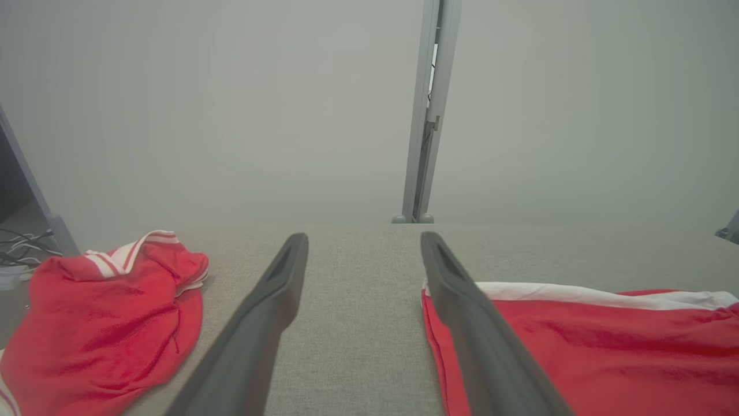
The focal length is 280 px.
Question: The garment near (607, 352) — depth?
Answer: 23.6 cm.

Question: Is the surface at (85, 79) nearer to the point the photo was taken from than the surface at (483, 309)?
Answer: Nope.

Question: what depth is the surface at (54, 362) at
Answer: 19.2 cm.

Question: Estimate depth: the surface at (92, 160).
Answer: 66.6 cm.

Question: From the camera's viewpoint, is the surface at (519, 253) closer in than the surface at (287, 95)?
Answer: Yep.

